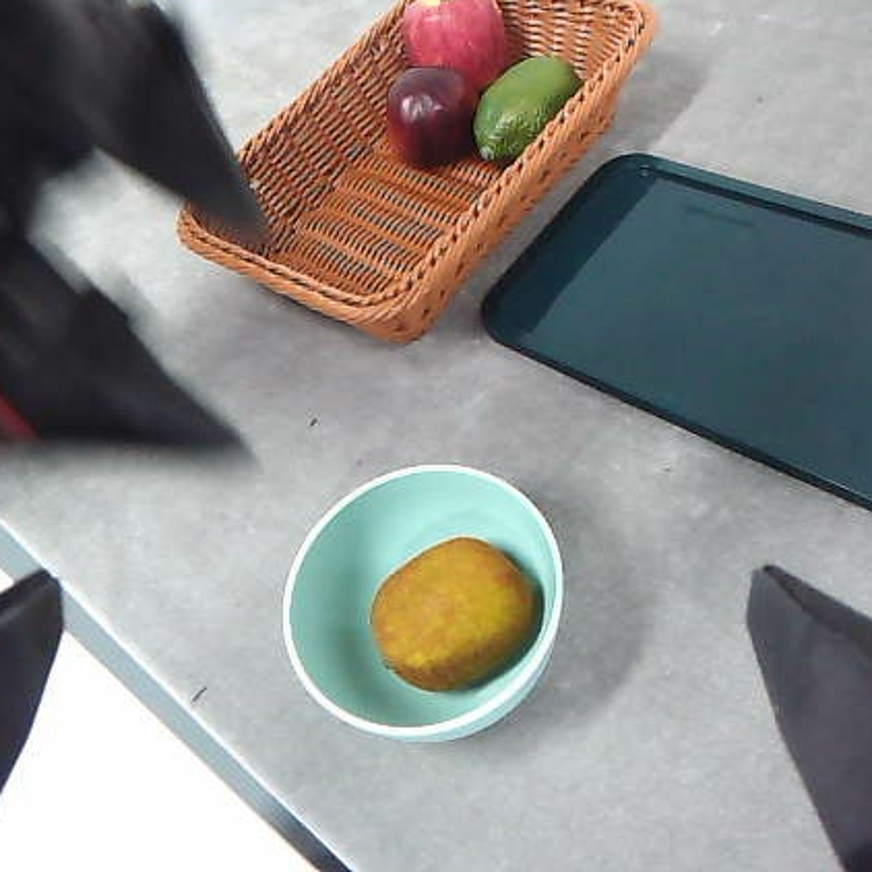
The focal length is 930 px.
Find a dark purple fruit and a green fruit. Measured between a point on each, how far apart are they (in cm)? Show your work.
Dark purple fruit: at (432, 110), depth ≈ 58.0 cm
Green fruit: at (523, 106), depth ≈ 55.9 cm
Gap across the image ≈ 5.4 cm
Depth gap = 58.0 - 55.9 = 2.1 cm
Straight-line distance = sqrt(gap across the image^2 + depth gap^2) = sqrt(5.4^2 + 2.1^2) = 5.8 cm
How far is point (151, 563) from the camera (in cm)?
49.9
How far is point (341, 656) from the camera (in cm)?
40.9
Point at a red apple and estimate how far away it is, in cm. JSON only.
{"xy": [453, 32], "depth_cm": 60.4}
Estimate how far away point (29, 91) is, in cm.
20.3
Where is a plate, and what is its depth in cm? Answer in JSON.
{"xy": [784, 333], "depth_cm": 47.7}
